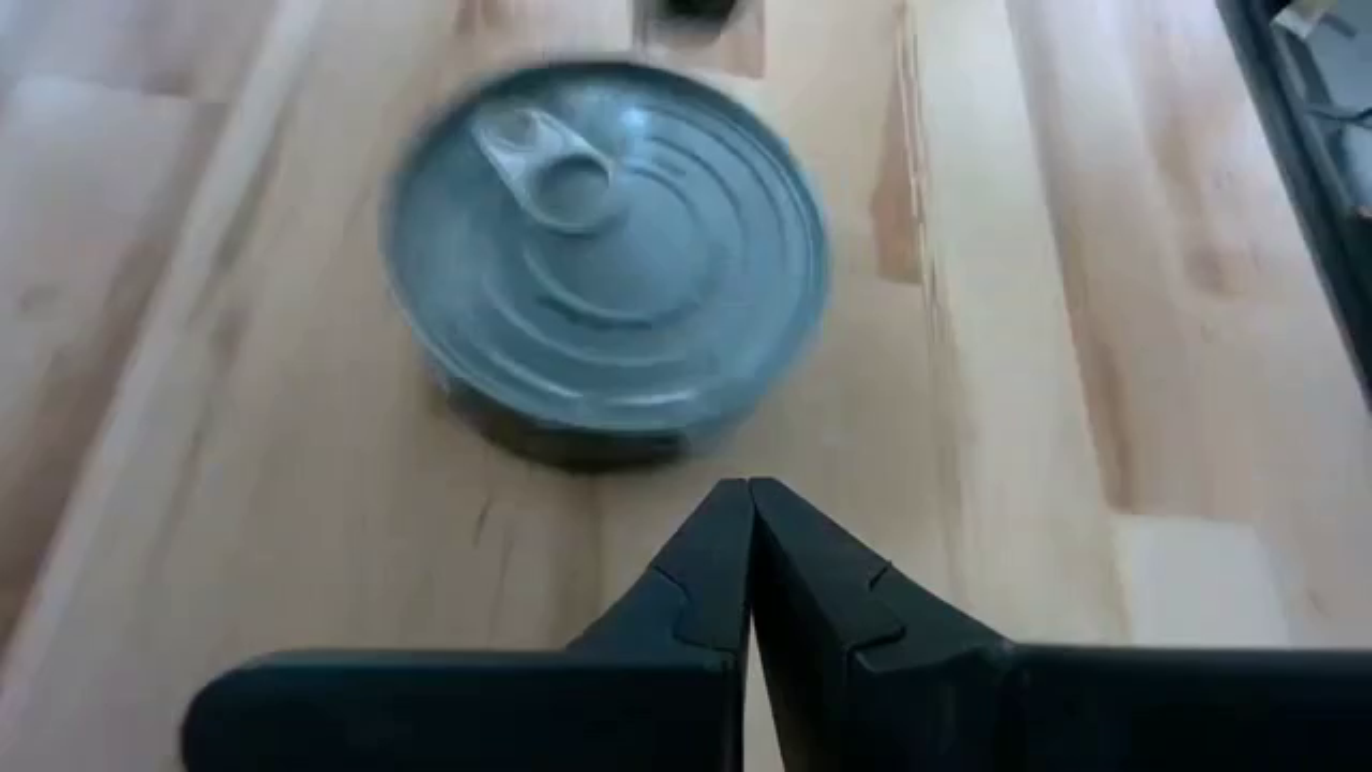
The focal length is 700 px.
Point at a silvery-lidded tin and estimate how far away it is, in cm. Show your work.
Pixel: (607, 254)
Edges: (517, 71), (702, 441)
Span in the image = sqrt((702 - 517)^2 + (441 - 71)^2) = 414 px
Real span: about 8.8 cm
Depth = focal length * real span / span in the image = 700 * 8.8 / 414 = 14.9 cm
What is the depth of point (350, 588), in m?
0.131
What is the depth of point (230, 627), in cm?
12.5
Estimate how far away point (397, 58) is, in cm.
18.2
